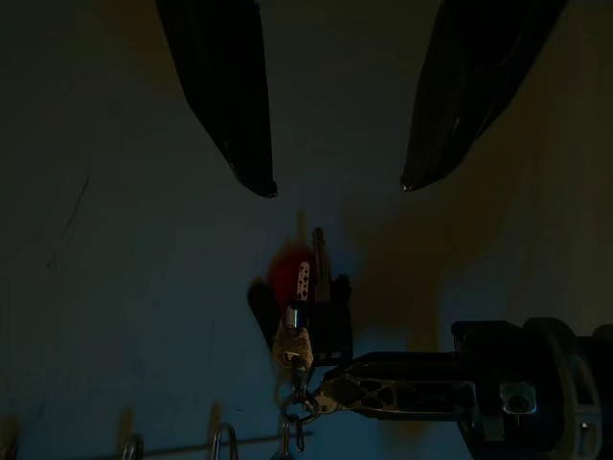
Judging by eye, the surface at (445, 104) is 7.9 cm from the camera.
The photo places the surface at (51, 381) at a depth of 14.8 cm.
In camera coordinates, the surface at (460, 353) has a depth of 15.5 cm.
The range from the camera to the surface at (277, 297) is 19.8 cm.
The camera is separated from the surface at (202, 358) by 18.1 cm.
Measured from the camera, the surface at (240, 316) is 19.1 cm away.
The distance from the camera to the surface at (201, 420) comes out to 17.8 cm.
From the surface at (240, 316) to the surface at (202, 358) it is 2.7 cm.
